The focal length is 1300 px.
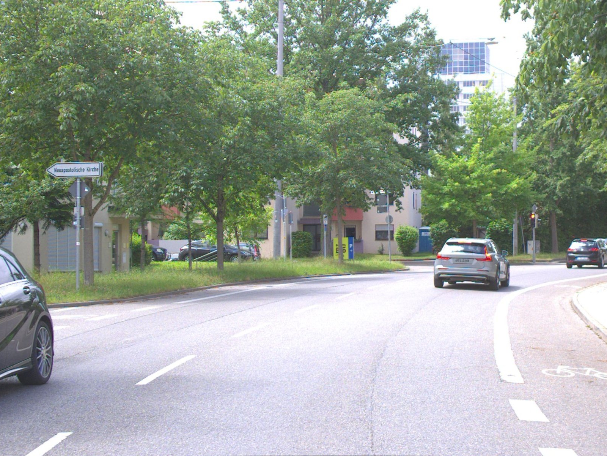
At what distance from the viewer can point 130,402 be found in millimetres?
11846

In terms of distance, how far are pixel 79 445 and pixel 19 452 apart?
1.50 ft

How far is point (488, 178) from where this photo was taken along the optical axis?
79122 mm

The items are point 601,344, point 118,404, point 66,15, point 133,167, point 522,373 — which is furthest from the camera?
point 133,167

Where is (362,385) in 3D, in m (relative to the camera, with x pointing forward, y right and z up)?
(13.35, 0.61, -1.61)

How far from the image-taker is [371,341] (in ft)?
62.8

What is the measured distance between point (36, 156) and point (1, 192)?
9.85 m

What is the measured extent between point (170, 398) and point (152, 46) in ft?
67.7

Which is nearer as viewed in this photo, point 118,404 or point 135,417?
point 135,417

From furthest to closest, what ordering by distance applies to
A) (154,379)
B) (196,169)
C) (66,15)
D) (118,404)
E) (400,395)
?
1. (196,169)
2. (66,15)
3. (154,379)
4. (400,395)
5. (118,404)

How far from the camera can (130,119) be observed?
103 ft

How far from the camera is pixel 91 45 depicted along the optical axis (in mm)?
30700

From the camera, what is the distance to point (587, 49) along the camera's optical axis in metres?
16.5

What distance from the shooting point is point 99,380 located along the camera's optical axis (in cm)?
1373

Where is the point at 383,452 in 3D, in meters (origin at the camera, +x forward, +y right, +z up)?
(9.31, 0.58, -1.60)

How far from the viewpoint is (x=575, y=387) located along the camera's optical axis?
46.7ft

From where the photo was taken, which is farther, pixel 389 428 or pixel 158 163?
pixel 158 163

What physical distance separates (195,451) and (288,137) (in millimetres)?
35804

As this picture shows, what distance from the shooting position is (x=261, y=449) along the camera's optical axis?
367 inches

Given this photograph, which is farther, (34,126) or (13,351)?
(34,126)

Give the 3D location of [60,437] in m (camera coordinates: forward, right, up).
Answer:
(9.87, -1.84, -1.57)

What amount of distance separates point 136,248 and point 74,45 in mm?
29227

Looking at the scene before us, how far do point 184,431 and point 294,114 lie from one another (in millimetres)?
35472
